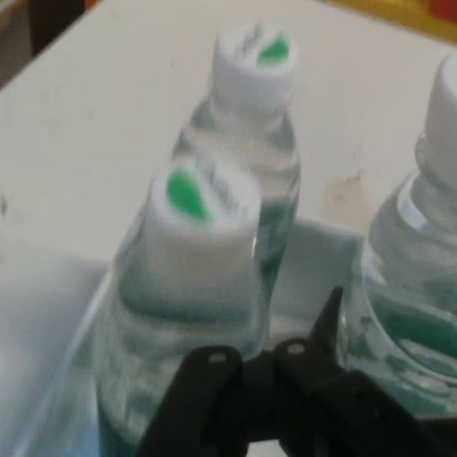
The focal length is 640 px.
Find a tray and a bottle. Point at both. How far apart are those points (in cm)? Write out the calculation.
Tray: pixel (316, 263), depth ≈ 35.6 cm
Bottle: pixel (185, 292), depth ≈ 18.7 cm
Offset across the image ≈ 4.1 cm
Depth offset = 35.6 - 18.7 = 16.9 cm
Distance = √(offset across the image² + depth offset²) = √(4.1² + 16.9²) = 17.4 cm
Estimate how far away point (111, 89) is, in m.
0.498
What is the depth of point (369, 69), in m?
0.608
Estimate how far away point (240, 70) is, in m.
0.231
